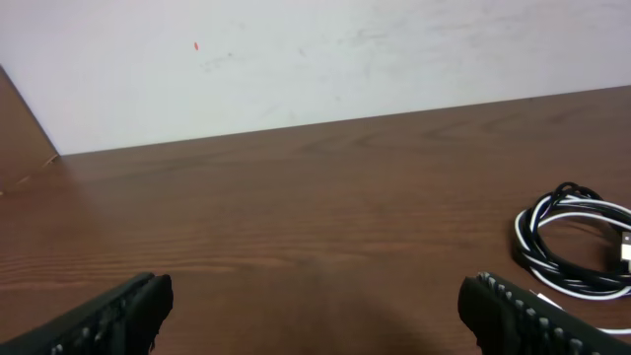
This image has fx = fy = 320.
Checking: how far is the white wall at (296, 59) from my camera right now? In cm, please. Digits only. 55.1
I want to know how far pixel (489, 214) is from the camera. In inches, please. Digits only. 13.6
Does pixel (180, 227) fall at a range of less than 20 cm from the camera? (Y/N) N
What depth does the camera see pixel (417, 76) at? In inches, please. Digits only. 22.3
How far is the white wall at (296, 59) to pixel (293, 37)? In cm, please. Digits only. 3.5
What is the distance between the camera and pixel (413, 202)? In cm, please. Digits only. 37.8
